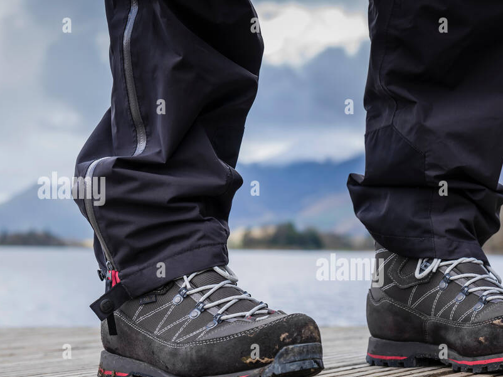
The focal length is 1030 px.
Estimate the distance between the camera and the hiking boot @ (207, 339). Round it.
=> 1.3m
